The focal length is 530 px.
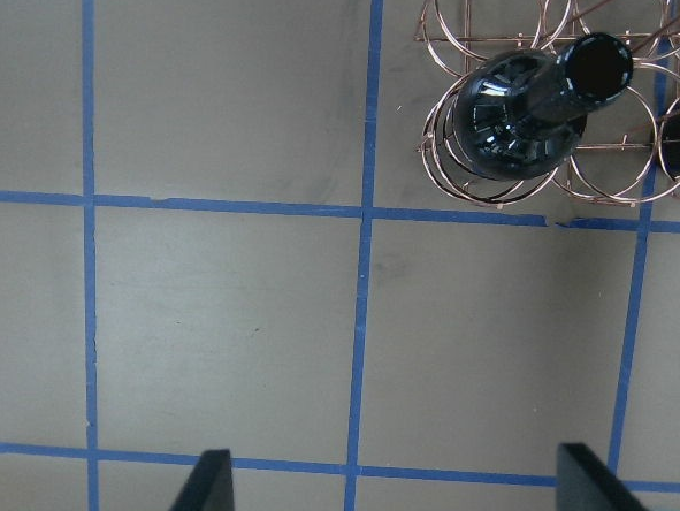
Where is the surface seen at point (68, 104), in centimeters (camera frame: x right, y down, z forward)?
(-23.3, -13.0, 46.3)

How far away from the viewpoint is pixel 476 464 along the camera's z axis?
48.5cm

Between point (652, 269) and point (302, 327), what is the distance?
12.21 inches

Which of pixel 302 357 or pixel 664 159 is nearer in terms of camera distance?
pixel 664 159

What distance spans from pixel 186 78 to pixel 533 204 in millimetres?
313

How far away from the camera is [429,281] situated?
1.526ft

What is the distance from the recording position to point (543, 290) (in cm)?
46.0

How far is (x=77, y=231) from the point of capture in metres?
0.478

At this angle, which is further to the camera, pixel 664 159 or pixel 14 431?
pixel 14 431

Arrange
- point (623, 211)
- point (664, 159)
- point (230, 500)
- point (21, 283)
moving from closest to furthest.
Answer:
point (230, 500), point (664, 159), point (623, 211), point (21, 283)

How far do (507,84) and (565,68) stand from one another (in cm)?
7.7

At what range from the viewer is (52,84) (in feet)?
1.515

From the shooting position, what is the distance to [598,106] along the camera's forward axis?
0.675 ft

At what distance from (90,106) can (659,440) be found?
23.02 inches

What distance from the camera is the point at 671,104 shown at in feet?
1.428

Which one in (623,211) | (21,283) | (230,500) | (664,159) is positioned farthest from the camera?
(21,283)

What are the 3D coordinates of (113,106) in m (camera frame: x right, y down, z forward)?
(-0.194, -0.128, 0.461)

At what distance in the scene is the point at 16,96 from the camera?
0.465 meters

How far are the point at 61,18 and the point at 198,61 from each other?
0.121m

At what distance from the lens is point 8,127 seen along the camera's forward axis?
469mm

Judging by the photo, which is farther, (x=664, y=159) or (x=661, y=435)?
(x=661, y=435)

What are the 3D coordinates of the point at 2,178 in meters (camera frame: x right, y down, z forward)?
(-0.297, -0.067, 0.476)

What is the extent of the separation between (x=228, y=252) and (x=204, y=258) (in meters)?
0.022
